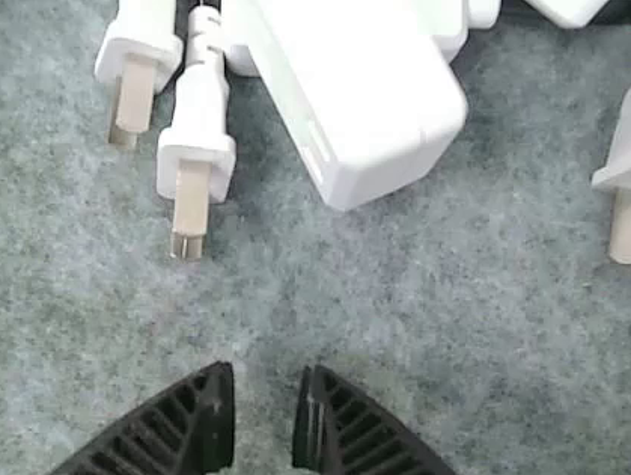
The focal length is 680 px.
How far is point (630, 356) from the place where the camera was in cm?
14.0

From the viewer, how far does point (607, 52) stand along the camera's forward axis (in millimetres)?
154

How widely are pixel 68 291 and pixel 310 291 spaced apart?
0.050m

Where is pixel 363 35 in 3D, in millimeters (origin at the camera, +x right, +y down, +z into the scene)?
(8, -32, 112)

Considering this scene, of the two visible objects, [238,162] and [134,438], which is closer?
[134,438]

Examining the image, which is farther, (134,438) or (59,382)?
(59,382)

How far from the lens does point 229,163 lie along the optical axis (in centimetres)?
13.1

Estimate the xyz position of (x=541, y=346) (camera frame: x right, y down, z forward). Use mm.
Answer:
(46, 22, 139)

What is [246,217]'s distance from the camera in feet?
0.466

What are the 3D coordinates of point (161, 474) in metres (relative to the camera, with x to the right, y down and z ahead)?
(-0.021, 0.033, 0.093)

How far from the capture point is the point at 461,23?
0.133 metres

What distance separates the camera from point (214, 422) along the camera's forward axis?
10.6 cm

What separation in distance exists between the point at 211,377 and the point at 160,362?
0.024 m

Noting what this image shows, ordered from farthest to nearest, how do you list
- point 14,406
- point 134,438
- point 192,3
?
1. point 192,3
2. point 14,406
3. point 134,438

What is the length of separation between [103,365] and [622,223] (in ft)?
0.358

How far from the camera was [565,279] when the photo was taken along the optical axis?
0.467ft

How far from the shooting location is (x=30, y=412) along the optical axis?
0.132 metres

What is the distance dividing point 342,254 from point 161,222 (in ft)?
0.126

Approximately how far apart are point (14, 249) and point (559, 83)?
12.1 cm

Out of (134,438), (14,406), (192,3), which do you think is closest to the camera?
(134,438)

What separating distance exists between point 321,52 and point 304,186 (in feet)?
0.127

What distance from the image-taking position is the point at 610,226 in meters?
0.146
